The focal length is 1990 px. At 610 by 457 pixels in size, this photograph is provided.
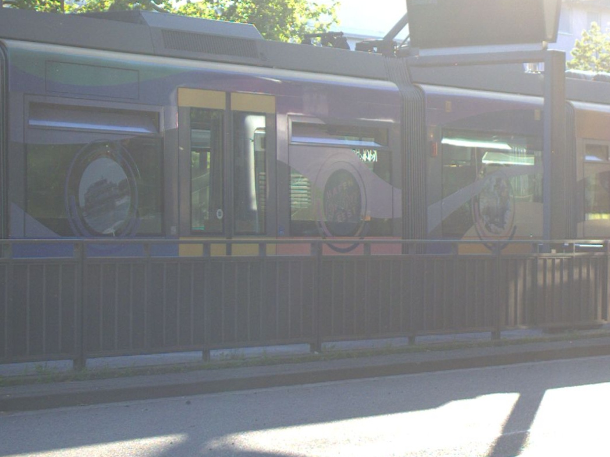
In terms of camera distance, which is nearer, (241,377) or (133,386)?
(133,386)

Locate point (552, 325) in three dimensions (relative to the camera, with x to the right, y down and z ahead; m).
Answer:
(2.42, 0.95, 19.53)

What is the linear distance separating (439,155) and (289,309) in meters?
6.71

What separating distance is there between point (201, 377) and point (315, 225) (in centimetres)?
590

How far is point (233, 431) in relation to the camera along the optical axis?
41.8 ft

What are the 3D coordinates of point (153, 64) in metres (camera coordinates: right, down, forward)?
(-1.44, -1.55, 18.93)

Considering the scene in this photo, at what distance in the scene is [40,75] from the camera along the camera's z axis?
17755mm

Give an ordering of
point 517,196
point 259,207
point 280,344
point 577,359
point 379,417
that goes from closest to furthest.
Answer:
1. point 379,417
2. point 280,344
3. point 577,359
4. point 259,207
5. point 517,196

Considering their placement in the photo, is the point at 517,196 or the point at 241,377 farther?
the point at 517,196

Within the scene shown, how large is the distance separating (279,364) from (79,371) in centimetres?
192

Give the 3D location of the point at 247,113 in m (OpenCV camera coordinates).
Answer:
(-0.57, -1.15, 19.95)

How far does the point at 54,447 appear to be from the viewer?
465 inches

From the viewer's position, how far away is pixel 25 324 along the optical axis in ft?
45.5

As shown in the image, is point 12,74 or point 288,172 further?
point 288,172

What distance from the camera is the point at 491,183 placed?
23506 millimetres

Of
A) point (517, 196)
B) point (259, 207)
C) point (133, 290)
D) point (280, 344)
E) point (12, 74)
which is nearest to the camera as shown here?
point (133, 290)

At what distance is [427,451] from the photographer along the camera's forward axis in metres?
12.0

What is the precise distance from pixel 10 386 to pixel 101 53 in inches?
217

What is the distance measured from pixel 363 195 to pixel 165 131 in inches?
126

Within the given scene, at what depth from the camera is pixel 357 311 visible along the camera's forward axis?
17.0 metres

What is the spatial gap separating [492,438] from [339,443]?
108 centimetres

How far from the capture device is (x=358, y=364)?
16.7 meters

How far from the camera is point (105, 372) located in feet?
47.8
